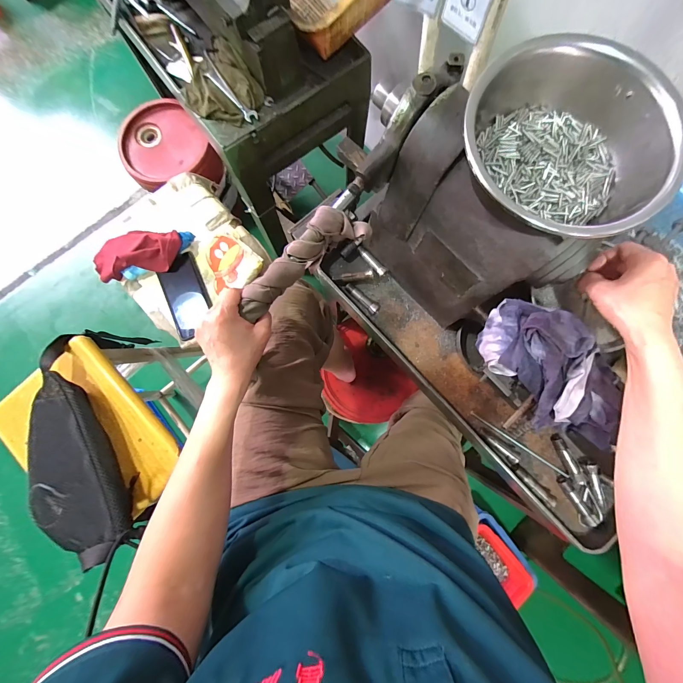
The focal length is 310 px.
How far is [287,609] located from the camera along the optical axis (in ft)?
0.731

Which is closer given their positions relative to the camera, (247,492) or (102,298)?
(247,492)

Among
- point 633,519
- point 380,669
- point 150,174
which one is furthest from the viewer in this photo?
point 150,174

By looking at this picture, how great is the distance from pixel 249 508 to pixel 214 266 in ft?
1.444

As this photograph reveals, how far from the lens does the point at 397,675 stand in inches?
7.02

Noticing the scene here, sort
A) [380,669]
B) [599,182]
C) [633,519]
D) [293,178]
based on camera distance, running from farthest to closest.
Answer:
[293,178] > [599,182] > [633,519] > [380,669]

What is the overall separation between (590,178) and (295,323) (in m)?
0.372

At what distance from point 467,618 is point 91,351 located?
65.3 cm

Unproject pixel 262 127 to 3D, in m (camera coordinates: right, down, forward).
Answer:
(-0.156, -0.423, 0.611)

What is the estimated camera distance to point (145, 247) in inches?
22.77

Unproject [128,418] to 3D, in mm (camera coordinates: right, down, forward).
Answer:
(-364, 132, 526)

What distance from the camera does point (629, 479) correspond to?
0.277m

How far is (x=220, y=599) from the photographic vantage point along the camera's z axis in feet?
1.001

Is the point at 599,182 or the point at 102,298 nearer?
the point at 599,182

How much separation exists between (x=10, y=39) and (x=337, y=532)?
246.1 cm

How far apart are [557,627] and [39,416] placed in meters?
1.532

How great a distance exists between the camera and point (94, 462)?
1.522 ft

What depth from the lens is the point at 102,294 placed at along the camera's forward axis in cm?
136.8

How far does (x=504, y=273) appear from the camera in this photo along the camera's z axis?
0.372 metres

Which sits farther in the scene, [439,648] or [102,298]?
[102,298]

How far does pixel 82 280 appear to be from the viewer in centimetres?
141.9

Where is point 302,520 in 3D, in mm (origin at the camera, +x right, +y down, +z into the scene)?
(-42, 195, 337)

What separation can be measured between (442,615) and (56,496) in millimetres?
569
